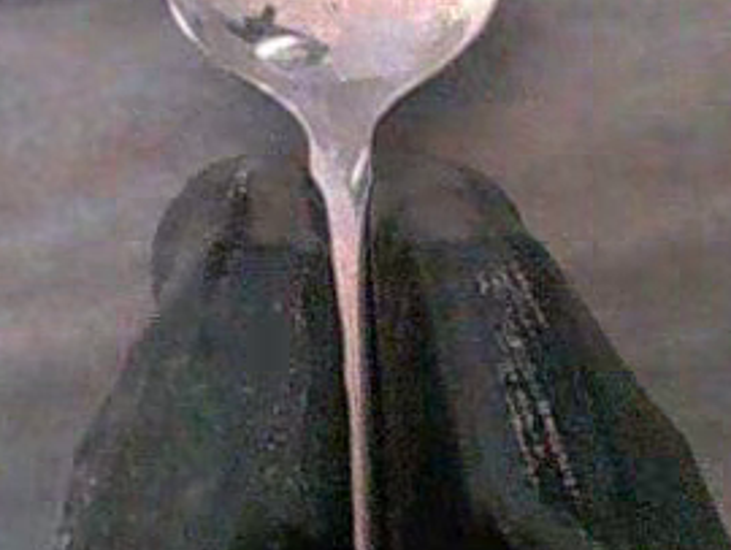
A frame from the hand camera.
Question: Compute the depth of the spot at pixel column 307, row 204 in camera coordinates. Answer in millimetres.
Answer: 97

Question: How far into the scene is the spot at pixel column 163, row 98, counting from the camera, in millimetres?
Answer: 114

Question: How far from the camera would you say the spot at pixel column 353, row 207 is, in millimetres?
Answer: 103

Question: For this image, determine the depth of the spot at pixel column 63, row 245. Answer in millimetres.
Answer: 106

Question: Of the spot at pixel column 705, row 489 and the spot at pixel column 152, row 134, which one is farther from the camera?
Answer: spot at pixel column 152, row 134

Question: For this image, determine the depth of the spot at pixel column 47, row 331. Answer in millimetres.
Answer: 101

